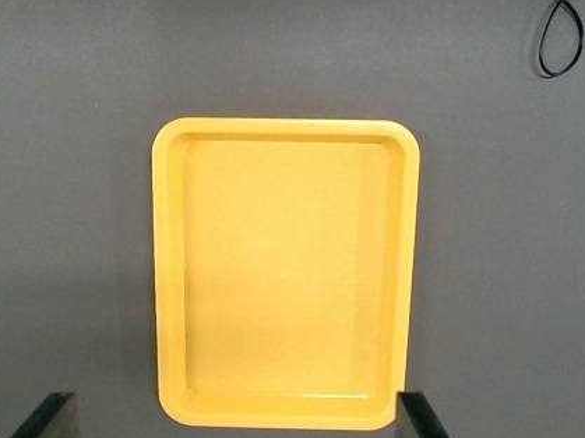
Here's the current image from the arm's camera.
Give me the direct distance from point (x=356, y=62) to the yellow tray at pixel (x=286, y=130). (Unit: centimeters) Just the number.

9.9

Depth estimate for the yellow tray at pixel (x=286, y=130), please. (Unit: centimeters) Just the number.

53.2

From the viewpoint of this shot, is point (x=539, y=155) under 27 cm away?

no

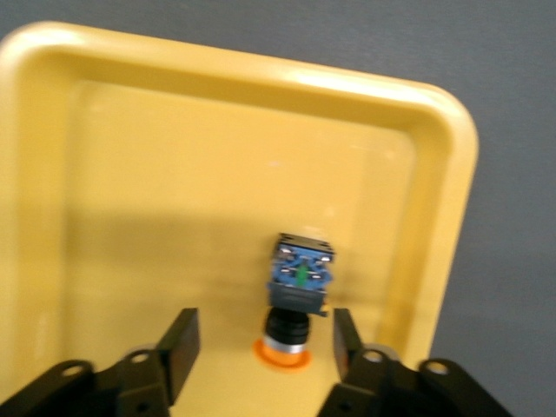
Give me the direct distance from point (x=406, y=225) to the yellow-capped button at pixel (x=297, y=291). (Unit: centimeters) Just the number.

8.2

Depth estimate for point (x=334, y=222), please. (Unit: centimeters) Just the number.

21.9

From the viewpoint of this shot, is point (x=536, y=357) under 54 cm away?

yes

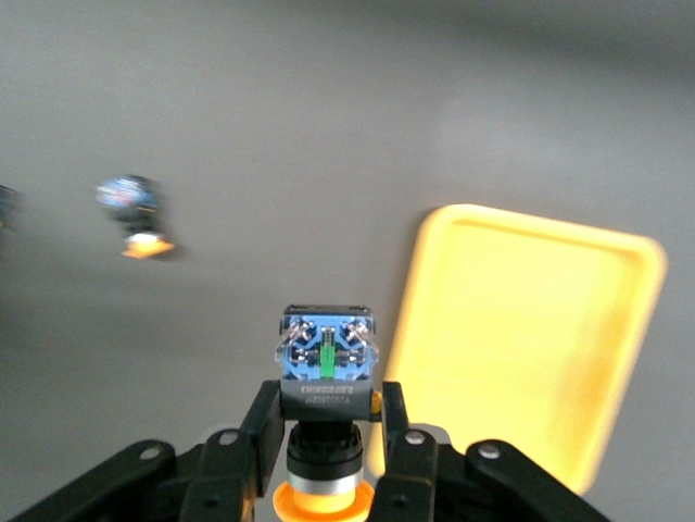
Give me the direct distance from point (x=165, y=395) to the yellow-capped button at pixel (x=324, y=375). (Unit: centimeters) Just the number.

40.8

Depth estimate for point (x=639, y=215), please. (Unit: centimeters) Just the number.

46.2

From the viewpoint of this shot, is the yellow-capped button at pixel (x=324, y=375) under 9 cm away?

no

